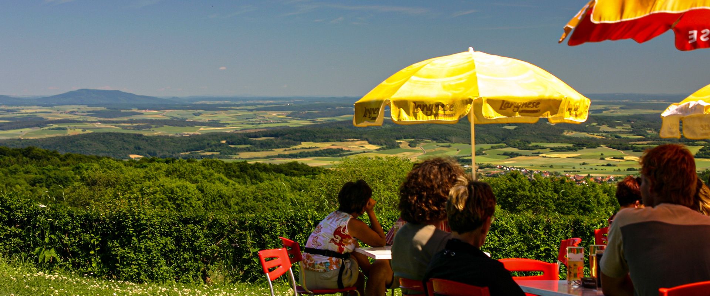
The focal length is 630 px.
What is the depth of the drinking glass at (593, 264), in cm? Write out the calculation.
Edge pixels: (601, 244), (591, 277)
Real size: about 18.4 cm
Apparent size = sqrt((601 - 591)^2 + (277 - 244)^2) = 34 px
Distance from the camera = focal length * real size / apparent size = 630 * 18.4 / 34 = 340.9 cm
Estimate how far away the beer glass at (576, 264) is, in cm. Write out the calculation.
Edge pixels: (575, 246), (575, 286)
Real size: about 22.6 cm
Apparent size = 286 - 246 = 40 px
Distance from the camera = focal length * real size / apparent size = 630 * 22.6 / 40 = 355.9 cm
